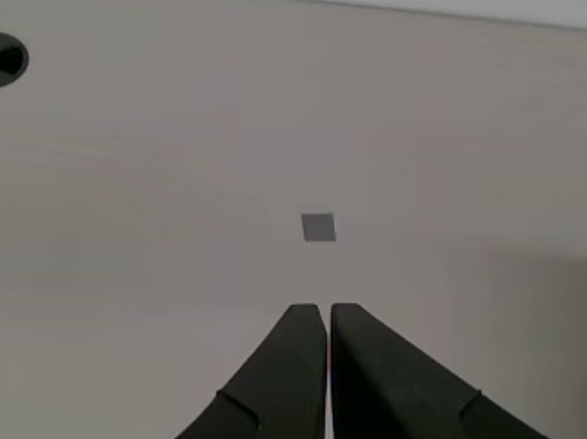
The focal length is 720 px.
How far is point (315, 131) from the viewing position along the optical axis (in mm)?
547

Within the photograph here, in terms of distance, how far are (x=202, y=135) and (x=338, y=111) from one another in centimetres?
11.0

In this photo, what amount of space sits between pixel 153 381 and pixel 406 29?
14.85 inches

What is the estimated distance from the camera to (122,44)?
56.4 cm

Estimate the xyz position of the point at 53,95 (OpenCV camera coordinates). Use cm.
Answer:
(-18.1, -9.3, 52.6)

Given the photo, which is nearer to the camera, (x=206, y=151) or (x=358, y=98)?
(x=206, y=151)

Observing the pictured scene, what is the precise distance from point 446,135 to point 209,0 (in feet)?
0.751

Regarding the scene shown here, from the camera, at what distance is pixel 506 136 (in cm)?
57.5

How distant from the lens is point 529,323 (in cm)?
48.7

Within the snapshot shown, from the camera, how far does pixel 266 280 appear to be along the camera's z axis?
0.472m

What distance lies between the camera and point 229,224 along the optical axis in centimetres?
49.1

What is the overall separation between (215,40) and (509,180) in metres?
0.257

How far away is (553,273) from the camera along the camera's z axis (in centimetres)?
51.1

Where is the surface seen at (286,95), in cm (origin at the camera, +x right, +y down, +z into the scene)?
(-0.7, -9.7, 56.2)

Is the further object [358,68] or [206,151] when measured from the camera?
[358,68]

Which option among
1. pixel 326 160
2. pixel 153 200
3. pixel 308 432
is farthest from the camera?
pixel 326 160

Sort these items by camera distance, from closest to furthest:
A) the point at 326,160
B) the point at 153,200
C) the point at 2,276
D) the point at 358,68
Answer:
the point at 2,276, the point at 153,200, the point at 326,160, the point at 358,68

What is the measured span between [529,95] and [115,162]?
345mm

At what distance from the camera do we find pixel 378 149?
54.8 centimetres

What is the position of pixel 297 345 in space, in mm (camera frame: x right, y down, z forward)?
(0, 16, 88)

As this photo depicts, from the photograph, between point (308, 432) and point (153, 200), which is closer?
point (308, 432)

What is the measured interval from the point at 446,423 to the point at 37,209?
17.62 inches

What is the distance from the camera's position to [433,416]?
0.070 m
